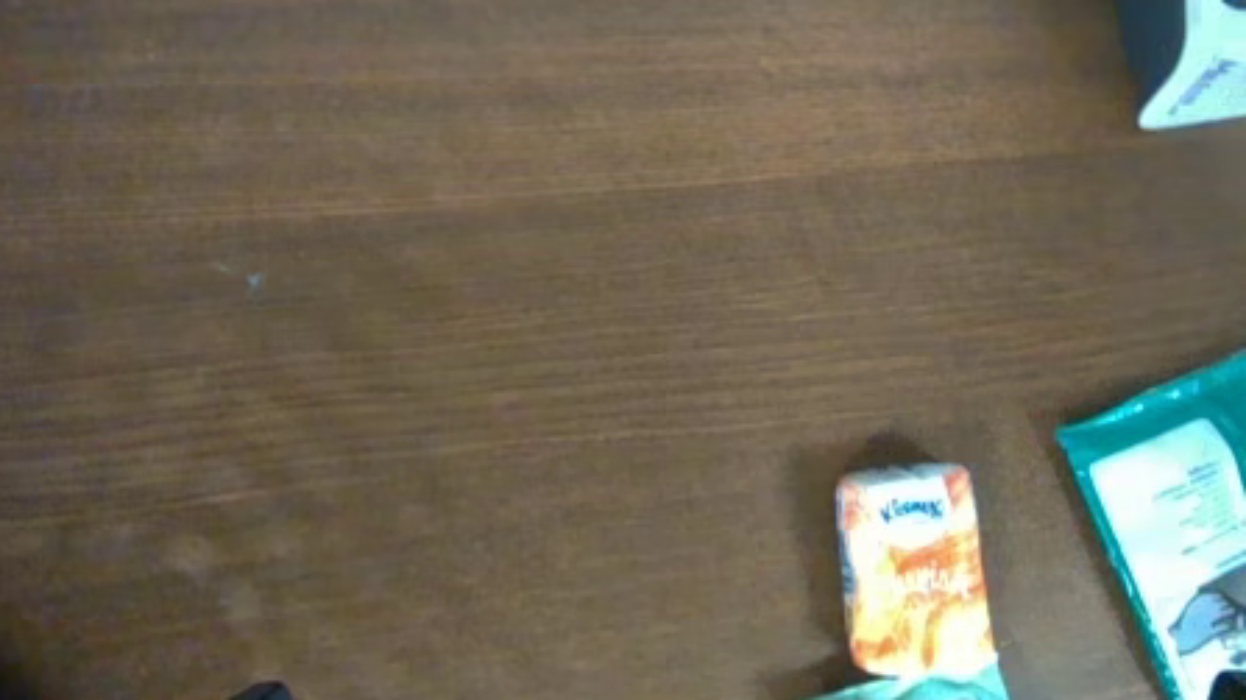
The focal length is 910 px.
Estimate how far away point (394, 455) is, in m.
0.351
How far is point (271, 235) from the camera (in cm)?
35.3
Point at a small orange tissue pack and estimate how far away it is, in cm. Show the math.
Location: (907, 514)
Edges: (899, 470), (925, 672)
Apparent size = √((925 − 899)² + (672 − 470)²) = 204 px
Physical size ≈ 7.8 cm
Distance = focal length × physical size ÷ apparent size = 910 × 7.8 ÷ 204 = 34.8 cm
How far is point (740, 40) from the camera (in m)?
0.388
